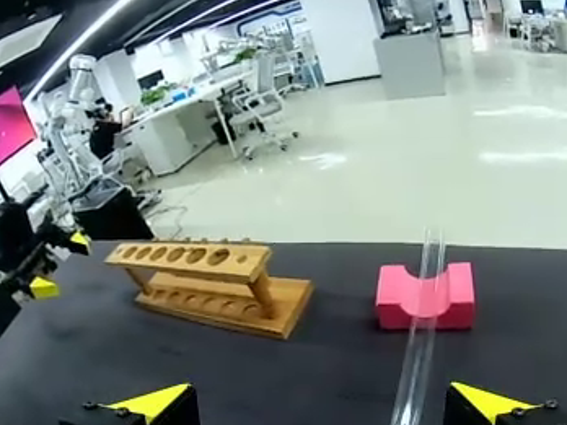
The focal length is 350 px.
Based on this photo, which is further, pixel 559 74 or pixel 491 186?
pixel 559 74

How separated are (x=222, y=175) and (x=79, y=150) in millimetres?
1622

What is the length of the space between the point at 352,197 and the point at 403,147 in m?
0.783

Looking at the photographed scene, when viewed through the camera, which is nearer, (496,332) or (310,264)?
(496,332)

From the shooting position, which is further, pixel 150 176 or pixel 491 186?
pixel 150 176

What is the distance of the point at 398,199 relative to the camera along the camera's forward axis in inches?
76.92

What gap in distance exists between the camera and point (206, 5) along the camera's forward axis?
18.427 ft

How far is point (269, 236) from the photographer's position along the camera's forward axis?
6.700 feet

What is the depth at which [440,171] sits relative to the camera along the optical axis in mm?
2083

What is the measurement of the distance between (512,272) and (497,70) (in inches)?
190.43

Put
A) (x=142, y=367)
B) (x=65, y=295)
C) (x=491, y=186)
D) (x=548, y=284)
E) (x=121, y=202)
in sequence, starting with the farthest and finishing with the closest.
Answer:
(x=121, y=202), (x=491, y=186), (x=65, y=295), (x=142, y=367), (x=548, y=284)

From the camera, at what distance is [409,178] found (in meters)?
2.124

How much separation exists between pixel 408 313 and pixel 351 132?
3.053 m

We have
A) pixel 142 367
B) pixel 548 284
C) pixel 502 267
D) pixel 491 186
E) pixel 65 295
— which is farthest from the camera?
pixel 491 186

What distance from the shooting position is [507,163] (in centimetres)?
193.9

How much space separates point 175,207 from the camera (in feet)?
9.696

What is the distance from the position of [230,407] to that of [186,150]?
4.016m

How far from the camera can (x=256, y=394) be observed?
0.259 meters

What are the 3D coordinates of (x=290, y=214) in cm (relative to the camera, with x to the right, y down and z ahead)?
(4.6, 1.0, 219.6)

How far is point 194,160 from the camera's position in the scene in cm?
405.5

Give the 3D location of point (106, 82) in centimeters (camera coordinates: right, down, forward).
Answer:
(-346.9, -263.7, 575.9)

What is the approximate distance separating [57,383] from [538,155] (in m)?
2.670

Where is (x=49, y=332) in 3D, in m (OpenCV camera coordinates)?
(-0.408, 0.180, 0.463)
